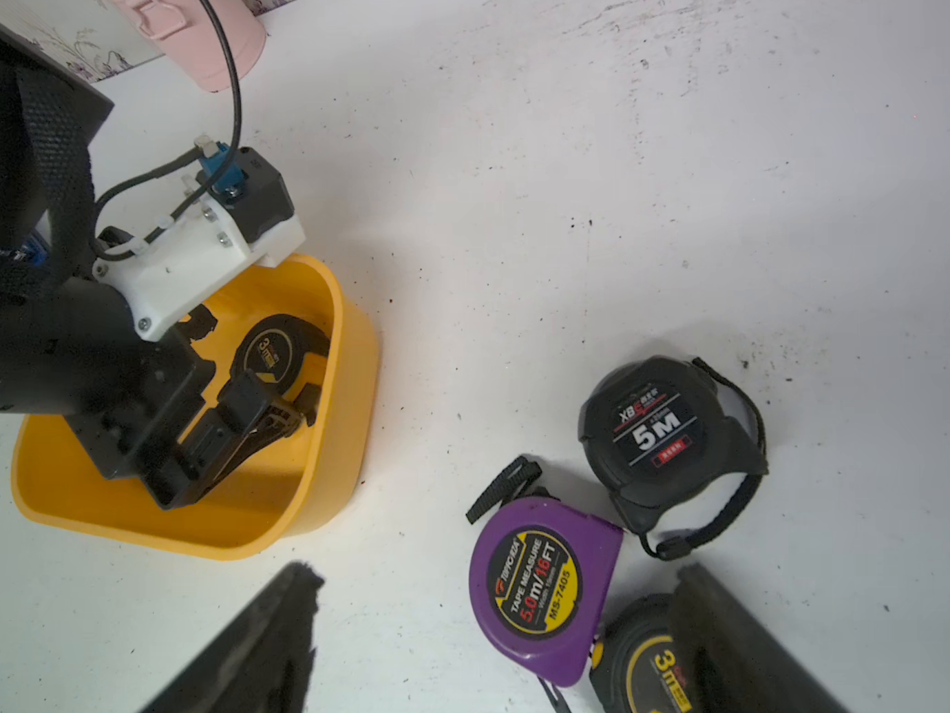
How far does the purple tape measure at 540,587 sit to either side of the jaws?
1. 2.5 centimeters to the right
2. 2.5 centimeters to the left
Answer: 1
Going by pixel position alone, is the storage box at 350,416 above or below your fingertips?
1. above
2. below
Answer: 1
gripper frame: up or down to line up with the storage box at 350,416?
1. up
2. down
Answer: 2
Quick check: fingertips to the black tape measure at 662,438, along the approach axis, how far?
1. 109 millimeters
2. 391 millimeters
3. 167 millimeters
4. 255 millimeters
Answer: 1
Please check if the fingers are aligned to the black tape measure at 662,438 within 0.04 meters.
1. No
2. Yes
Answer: 1
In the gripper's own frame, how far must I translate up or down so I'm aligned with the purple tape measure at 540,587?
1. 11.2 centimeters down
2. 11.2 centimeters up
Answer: 1
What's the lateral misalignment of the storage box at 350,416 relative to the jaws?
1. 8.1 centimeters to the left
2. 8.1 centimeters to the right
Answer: 1
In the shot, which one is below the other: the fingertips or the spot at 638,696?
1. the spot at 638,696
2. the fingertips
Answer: 1
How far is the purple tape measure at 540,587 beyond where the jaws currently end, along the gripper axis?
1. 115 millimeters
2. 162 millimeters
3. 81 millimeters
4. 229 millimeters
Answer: 3
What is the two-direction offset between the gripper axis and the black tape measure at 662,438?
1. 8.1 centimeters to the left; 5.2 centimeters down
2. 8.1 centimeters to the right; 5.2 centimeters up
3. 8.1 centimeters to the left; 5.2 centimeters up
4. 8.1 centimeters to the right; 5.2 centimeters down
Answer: 4
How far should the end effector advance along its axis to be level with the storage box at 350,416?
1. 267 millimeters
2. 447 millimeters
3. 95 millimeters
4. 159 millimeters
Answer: 4
